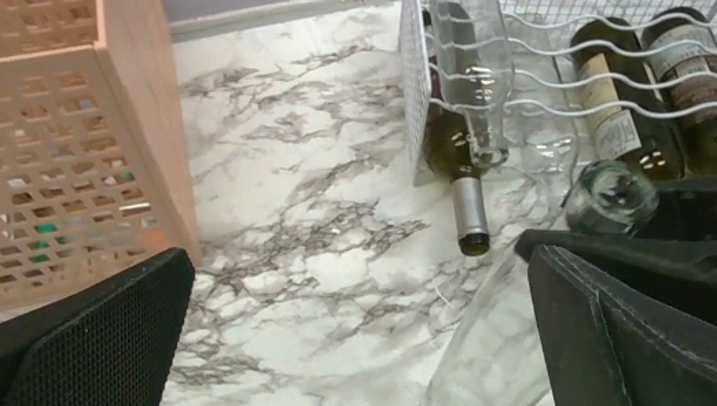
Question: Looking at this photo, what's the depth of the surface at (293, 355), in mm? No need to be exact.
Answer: 519

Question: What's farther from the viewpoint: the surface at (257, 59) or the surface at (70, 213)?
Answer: surface at (257, 59)

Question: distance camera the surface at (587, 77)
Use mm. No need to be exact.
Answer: 625

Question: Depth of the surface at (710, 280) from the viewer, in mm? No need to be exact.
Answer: 164

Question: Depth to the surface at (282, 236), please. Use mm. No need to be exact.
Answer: 579

